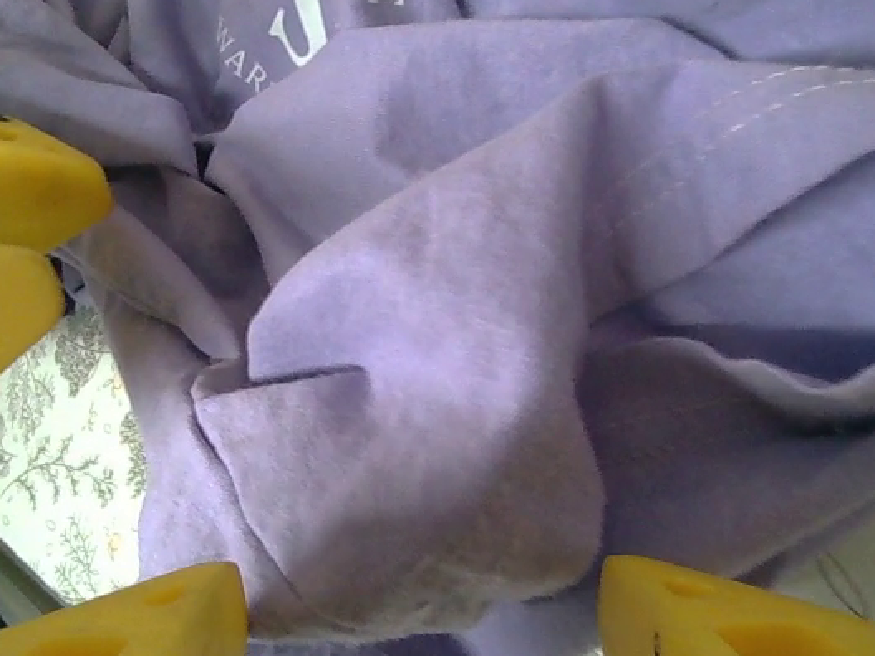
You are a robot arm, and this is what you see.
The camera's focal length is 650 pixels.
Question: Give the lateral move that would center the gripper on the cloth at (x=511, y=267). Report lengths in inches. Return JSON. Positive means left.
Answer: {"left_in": -0.5}

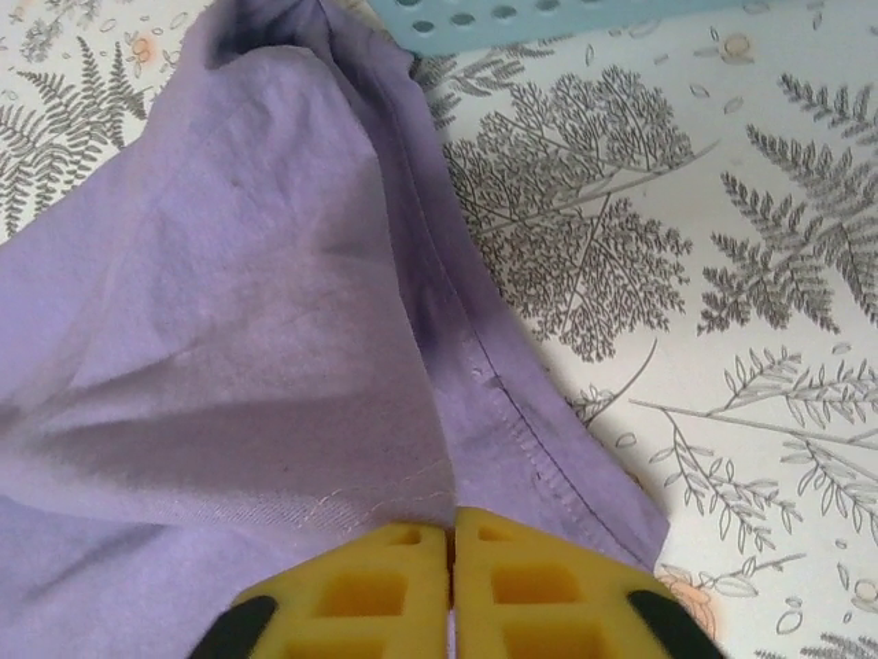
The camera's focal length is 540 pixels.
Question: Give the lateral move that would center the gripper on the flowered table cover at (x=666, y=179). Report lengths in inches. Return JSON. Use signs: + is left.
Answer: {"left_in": -3.0}

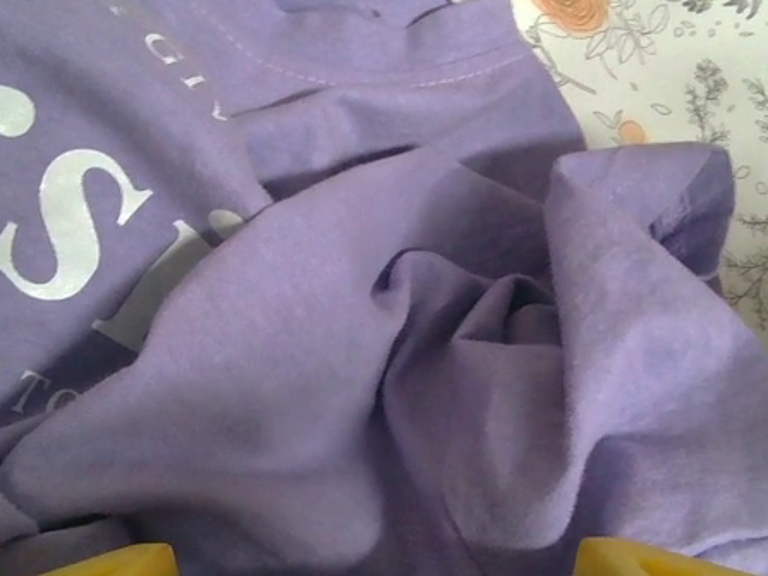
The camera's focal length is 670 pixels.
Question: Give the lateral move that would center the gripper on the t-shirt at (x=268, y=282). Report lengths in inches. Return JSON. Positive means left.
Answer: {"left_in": 0.9}

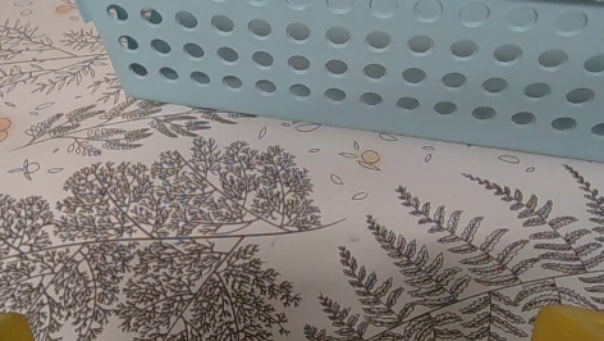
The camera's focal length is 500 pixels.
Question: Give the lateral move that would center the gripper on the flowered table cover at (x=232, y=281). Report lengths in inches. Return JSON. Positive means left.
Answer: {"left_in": 0.7}

